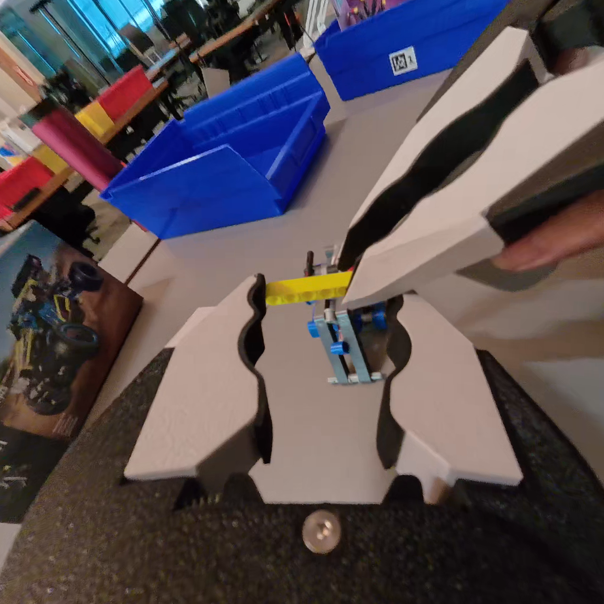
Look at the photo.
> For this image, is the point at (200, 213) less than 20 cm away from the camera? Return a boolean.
False
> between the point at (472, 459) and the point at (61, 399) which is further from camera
The point at (61, 399).
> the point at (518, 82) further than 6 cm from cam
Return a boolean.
True
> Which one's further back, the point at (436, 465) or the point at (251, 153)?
The point at (251, 153).
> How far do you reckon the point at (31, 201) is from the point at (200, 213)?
~145.2 cm.
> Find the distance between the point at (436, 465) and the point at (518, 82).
~11.3 cm.
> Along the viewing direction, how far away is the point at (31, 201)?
~146.3 cm.
